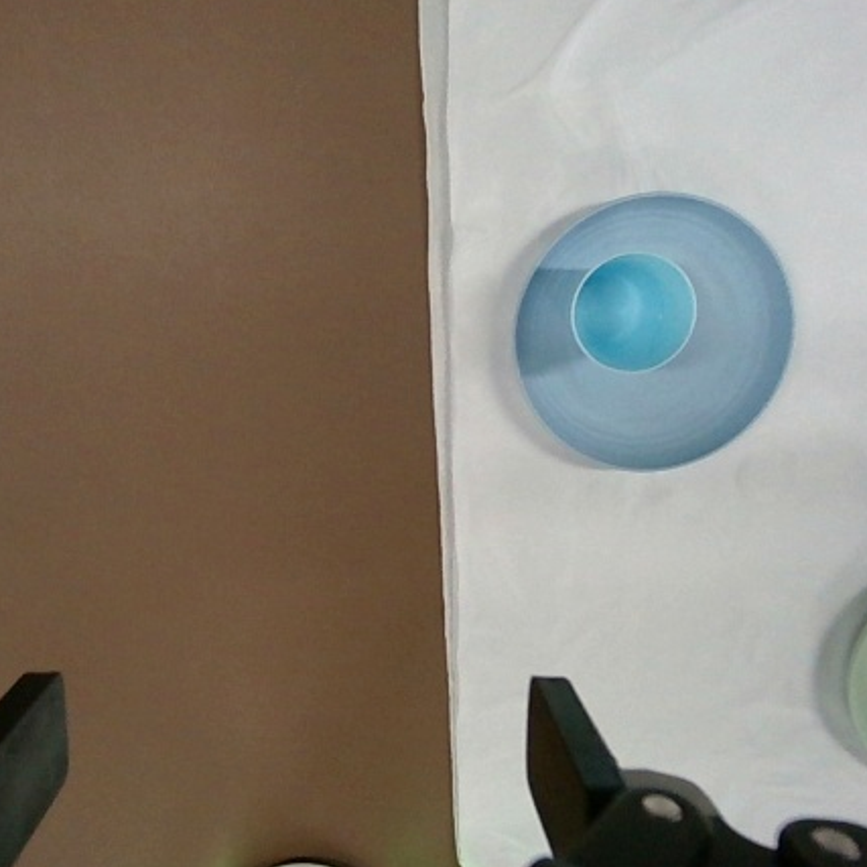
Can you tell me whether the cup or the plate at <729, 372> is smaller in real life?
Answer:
The cup.
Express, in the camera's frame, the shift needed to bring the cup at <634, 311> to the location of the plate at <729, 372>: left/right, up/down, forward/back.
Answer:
7.3 cm right, 4.4 cm down and 0.7 cm forward.
